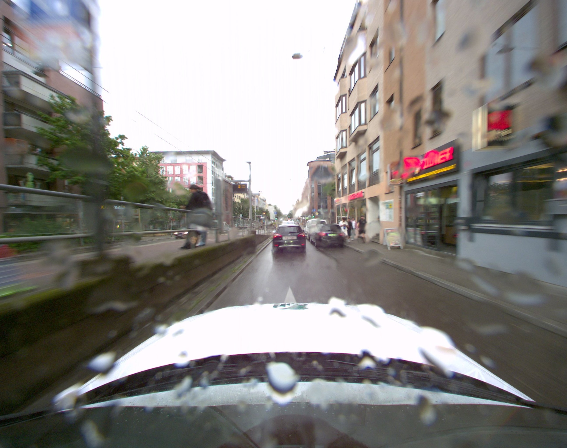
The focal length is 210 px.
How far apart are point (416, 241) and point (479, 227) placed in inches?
169

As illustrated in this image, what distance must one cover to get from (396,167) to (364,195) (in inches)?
220

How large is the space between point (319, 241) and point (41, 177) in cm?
2430

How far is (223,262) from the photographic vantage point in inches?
266

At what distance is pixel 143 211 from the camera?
3282 centimetres

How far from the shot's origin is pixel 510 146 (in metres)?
5.12

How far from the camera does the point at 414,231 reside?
9323mm

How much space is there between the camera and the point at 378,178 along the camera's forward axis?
13291 millimetres

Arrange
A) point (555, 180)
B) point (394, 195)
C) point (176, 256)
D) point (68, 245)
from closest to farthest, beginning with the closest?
point (68, 245), point (176, 256), point (555, 180), point (394, 195)

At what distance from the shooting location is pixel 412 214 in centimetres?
960

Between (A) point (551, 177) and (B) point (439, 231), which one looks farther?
(B) point (439, 231)

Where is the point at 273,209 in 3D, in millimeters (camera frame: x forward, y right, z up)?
(37368, -2525, 2219)

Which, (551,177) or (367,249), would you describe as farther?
(367,249)

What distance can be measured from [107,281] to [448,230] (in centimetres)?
1132

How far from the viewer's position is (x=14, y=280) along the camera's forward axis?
188cm

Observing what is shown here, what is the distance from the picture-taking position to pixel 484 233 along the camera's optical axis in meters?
5.96

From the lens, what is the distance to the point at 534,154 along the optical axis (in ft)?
15.3

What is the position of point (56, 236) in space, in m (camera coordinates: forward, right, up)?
(2.12, -2.31, -0.13)

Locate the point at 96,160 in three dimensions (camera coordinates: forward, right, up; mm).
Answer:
(2526, -2273, 731)

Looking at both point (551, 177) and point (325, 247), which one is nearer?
point (551, 177)

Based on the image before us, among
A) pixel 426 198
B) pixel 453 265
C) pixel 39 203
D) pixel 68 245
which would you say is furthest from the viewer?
pixel 39 203

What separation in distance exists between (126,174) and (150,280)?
63.4 feet

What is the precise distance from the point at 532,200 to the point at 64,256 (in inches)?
333
